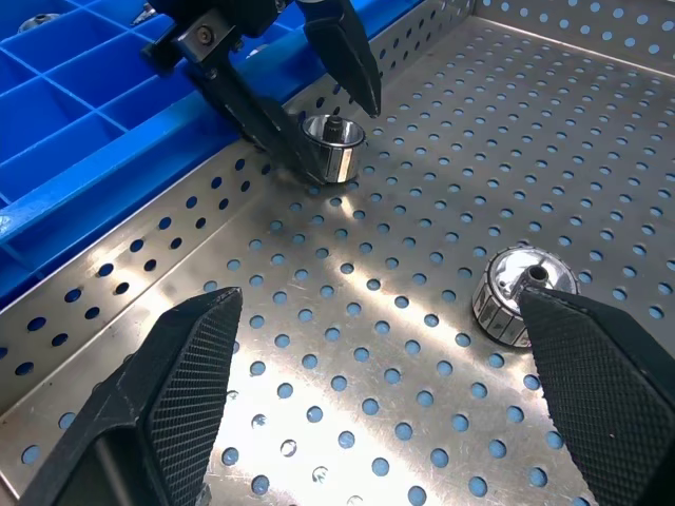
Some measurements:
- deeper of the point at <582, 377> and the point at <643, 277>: point at <643, 277>
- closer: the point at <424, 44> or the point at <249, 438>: point at <249, 438>
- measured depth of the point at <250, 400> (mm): 172
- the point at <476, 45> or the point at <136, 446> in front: point at <136, 446>
